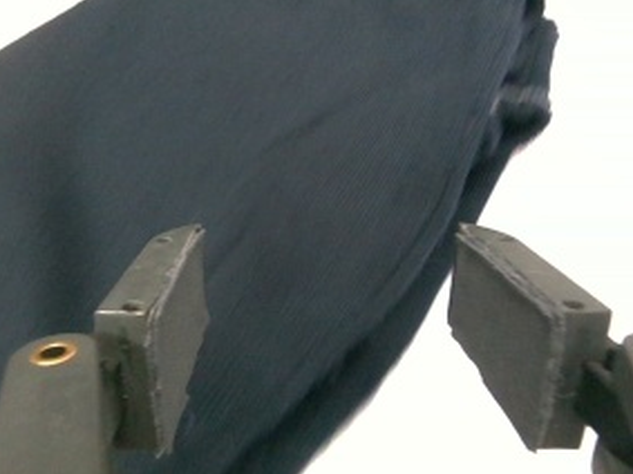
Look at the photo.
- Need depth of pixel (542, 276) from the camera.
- About 83 mm.
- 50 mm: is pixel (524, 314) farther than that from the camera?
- Yes.
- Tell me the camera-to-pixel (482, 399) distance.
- About 143 mm.
